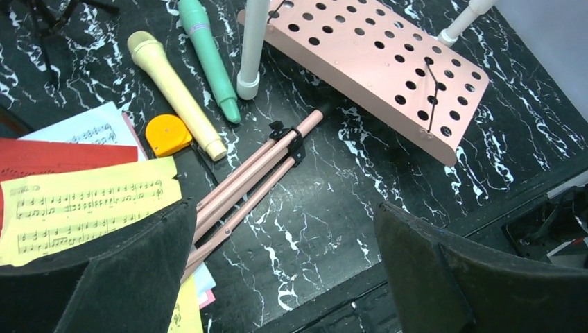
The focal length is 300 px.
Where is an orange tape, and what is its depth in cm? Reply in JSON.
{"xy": [168, 133], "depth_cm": 43.1}
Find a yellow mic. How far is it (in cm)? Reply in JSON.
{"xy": [177, 94], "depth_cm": 44.1}
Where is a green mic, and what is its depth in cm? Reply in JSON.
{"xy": [208, 59], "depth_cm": 47.3}
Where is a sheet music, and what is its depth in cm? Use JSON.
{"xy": [83, 205], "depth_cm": 38.9}
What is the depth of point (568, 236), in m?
0.478
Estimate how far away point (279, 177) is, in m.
0.448
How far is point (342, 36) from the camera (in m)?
0.518
